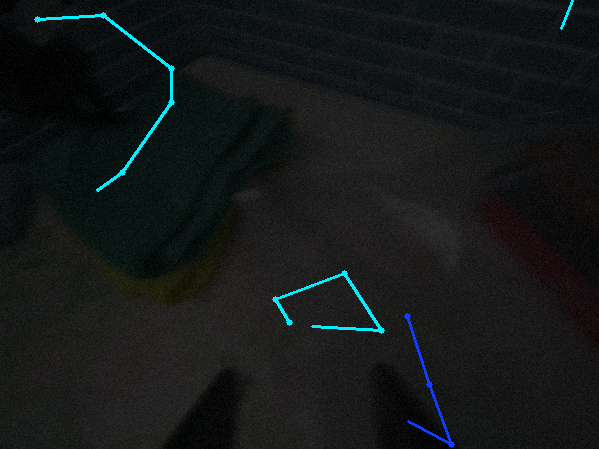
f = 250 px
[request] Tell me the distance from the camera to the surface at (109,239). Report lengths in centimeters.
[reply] About 24.8 cm.
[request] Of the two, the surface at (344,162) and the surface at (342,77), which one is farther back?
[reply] The surface at (342,77).
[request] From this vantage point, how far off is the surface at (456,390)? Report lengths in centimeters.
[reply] About 25.7 cm.
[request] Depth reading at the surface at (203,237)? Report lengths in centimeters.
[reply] About 27.4 cm.
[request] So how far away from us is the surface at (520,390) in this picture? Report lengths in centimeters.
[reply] About 25.7 cm.
